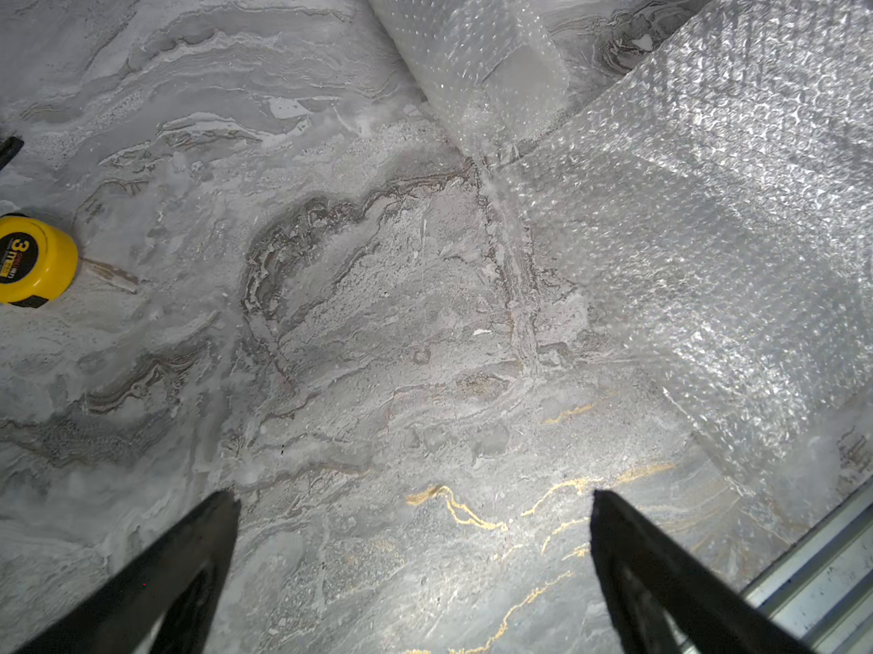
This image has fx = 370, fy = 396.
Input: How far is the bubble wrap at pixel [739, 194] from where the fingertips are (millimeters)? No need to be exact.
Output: Approx. 387 millimeters
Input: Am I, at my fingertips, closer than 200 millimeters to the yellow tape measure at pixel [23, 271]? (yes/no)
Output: No
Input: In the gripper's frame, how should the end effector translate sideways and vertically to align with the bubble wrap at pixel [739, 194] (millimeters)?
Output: Right 281 millimeters, up 30 millimeters
